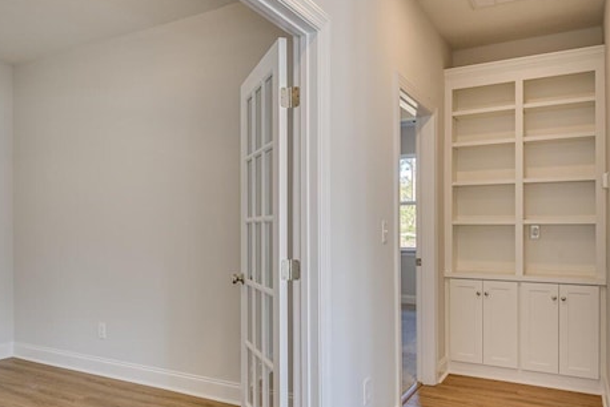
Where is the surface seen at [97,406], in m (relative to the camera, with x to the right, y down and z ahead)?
(-1.38, 1.35, 3.26)

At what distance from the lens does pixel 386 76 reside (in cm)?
296

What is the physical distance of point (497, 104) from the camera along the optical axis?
436 centimetres

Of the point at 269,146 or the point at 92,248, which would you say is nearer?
the point at 269,146

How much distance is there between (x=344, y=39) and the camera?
2414 millimetres

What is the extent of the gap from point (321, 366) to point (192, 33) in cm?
256

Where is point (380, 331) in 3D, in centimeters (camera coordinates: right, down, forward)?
(42, 72, 284)

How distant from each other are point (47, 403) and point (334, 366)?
225 centimetres

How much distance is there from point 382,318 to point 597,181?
2.06 m

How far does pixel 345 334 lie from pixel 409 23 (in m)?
2.14

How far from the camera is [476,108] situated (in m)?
4.33

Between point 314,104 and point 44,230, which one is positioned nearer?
point 314,104

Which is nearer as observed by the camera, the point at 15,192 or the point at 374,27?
the point at 374,27

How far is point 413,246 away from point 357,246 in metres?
5.58

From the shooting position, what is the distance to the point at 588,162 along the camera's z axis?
13.2 ft

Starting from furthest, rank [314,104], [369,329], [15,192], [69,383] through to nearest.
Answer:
1. [15,192]
2. [69,383]
3. [369,329]
4. [314,104]

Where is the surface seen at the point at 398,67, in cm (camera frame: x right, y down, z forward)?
(57, -84, 317)

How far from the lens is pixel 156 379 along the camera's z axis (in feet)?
12.0

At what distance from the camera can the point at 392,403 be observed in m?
2.98

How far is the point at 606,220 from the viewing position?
3574 mm

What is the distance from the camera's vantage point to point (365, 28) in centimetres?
267

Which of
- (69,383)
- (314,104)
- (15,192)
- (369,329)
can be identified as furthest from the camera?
(15,192)

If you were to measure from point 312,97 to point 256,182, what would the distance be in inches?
25.3
